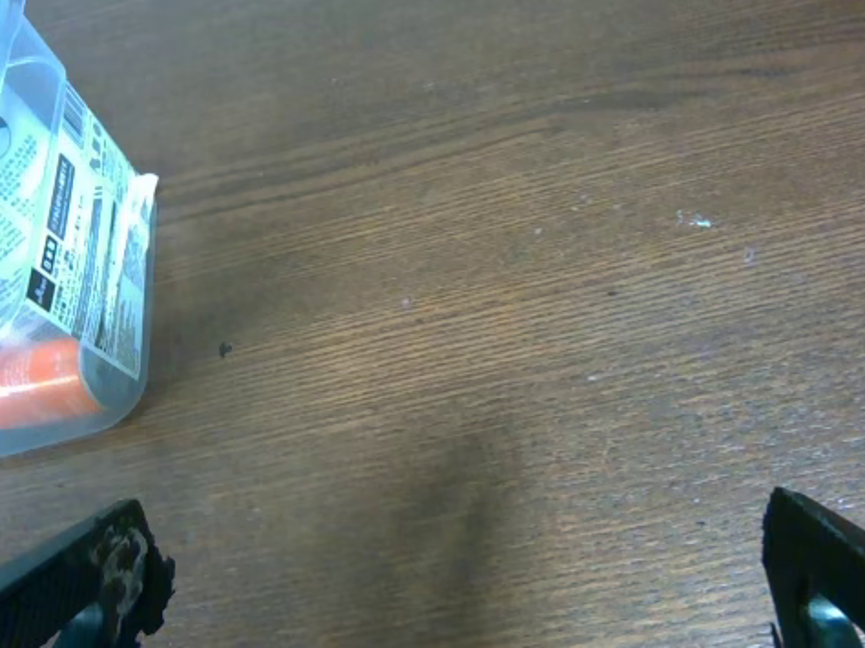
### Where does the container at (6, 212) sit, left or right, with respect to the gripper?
left

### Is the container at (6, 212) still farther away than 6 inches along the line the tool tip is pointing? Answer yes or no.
No.

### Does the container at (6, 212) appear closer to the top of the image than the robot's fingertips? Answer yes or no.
Yes.

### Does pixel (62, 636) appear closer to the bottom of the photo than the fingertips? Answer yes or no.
Yes.

